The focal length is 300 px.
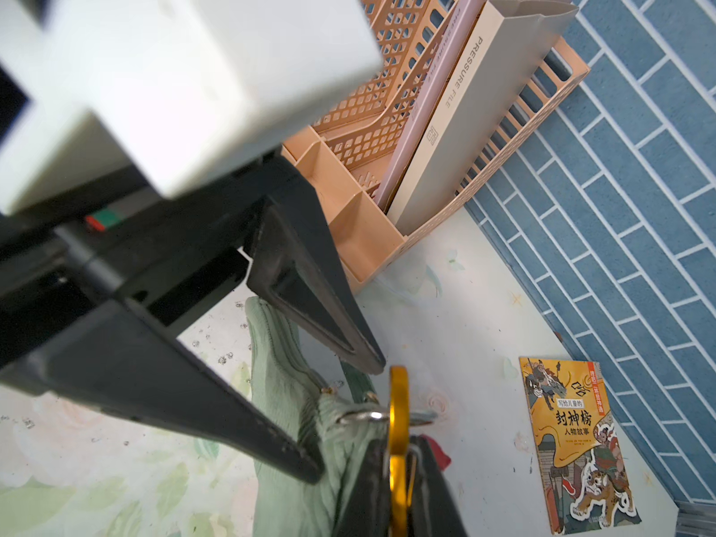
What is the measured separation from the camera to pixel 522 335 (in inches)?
20.61

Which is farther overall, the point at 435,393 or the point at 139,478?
the point at 435,393

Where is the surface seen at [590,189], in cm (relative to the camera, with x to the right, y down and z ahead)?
(37.3, -11.9, 44.6)

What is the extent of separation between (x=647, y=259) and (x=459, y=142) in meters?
0.355

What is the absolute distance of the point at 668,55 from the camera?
33.4 cm

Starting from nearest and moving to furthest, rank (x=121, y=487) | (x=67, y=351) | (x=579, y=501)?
(x=67, y=351) → (x=121, y=487) → (x=579, y=501)

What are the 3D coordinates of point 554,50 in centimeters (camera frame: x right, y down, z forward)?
(26.0, -26.7, 37.8)

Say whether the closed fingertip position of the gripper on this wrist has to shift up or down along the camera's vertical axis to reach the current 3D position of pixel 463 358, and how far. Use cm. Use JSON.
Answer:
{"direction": "down", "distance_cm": 7.9}

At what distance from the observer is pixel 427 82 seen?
0.908 feet

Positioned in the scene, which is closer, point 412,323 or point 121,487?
point 121,487

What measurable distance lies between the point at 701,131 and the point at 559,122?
0.166 m

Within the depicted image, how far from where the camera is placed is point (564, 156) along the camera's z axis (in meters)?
0.460

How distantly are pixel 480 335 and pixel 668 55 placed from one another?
41.8 centimetres

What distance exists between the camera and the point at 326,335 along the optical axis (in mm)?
141

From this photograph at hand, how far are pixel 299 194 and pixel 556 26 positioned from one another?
364 mm

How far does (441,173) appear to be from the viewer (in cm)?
37.6

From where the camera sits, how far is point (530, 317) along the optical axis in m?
0.550

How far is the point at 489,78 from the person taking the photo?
10.77 inches

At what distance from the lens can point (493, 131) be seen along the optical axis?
0.467 m

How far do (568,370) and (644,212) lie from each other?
10.79 inches

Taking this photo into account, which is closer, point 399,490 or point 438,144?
point 399,490

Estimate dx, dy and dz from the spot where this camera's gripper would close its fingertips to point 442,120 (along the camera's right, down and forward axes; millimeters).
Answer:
(70, -183, 187)

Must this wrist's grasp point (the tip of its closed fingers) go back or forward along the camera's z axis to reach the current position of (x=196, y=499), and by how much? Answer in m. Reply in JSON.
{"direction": "forward", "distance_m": 0.197}

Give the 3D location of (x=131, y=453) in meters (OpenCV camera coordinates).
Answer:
(-0.201, 0.155, 0.291)

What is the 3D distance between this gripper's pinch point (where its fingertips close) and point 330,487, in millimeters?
32

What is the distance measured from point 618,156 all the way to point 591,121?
6.2 centimetres

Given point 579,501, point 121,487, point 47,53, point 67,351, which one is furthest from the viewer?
point 579,501
